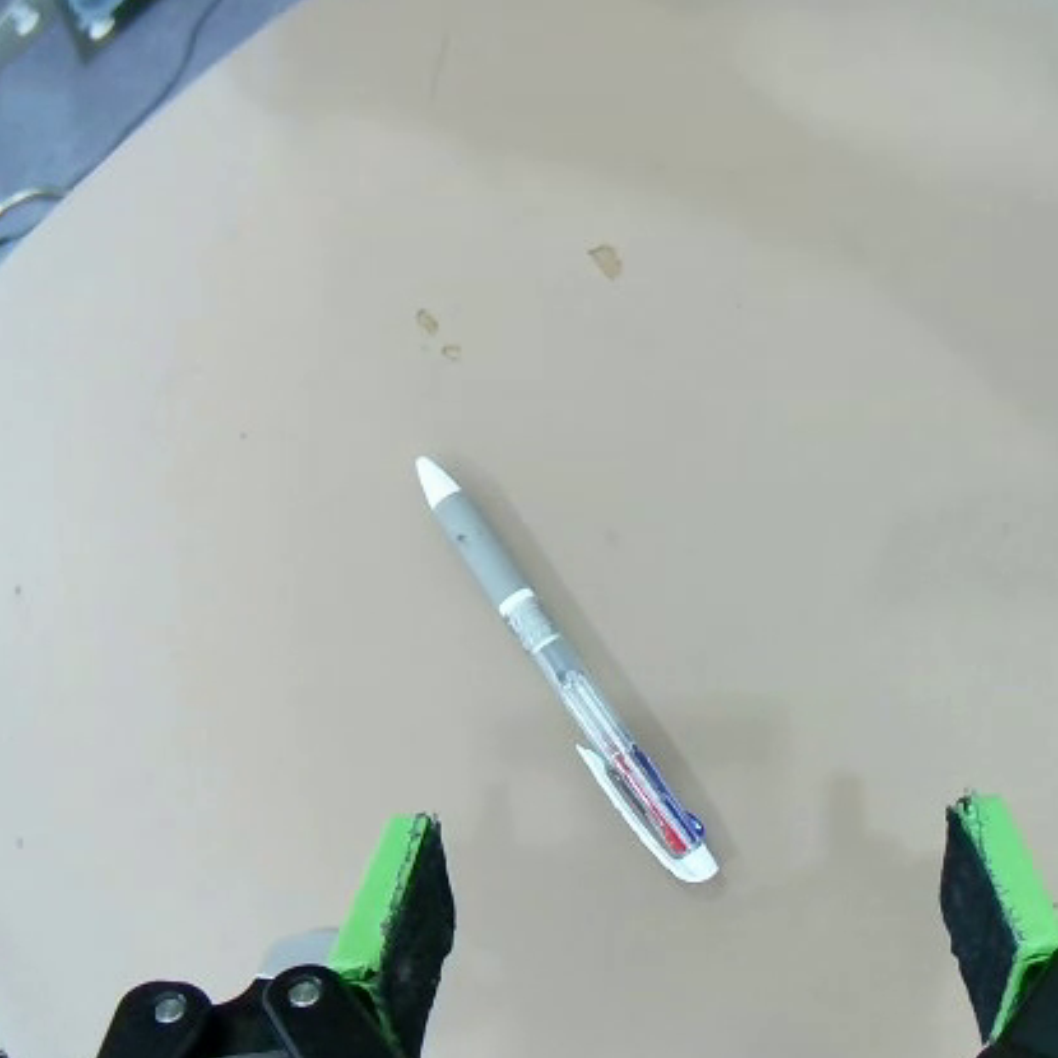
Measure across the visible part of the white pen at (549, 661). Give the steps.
Actual size ~ 13.6 cm
Edges: (418, 477), (704, 880)
Size in pixels = sqrt((704 - 418)**2 + (880 - 477)**2) = 494 px
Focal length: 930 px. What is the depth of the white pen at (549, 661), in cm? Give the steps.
Distance = focal length * actual size / size in pixels = 930 * 13.6 / 494 = 25.6 cm
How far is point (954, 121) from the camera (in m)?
0.253
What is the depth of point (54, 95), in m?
1.420
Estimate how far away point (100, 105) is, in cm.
139.1
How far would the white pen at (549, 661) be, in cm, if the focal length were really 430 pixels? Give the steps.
Distance = focal length * actual size / size in pixels = 430 * 13.6 / 494 = 11.8 cm
